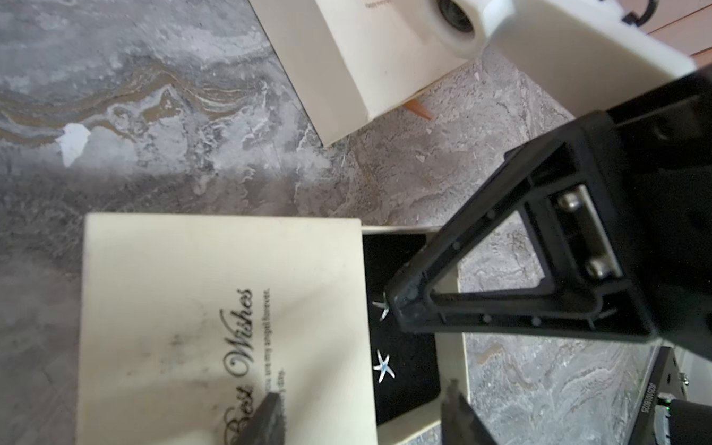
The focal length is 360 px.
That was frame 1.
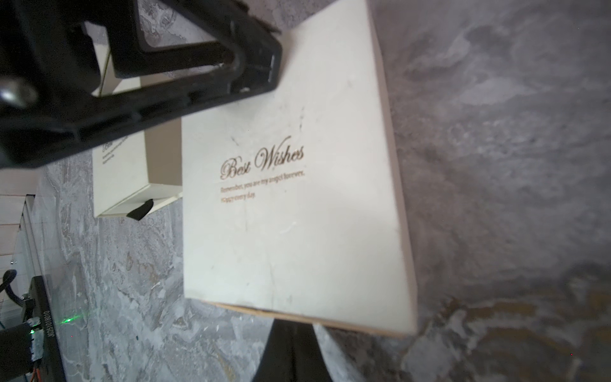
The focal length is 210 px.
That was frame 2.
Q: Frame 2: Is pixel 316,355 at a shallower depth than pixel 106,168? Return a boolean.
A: true
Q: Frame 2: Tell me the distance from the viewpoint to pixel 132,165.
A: 13.3 cm
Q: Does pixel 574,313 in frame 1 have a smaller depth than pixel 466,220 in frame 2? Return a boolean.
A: false
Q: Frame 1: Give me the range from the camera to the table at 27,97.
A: 10.3 cm
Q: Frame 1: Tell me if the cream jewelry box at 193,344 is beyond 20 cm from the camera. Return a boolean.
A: false
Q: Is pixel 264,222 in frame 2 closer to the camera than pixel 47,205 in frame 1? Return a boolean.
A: true
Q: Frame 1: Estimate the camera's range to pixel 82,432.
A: 7.6 cm
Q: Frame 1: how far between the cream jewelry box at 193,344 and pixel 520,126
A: 27.8 cm
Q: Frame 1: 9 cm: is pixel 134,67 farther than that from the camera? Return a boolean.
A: true
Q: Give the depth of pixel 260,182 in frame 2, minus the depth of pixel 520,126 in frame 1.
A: -19.7 cm
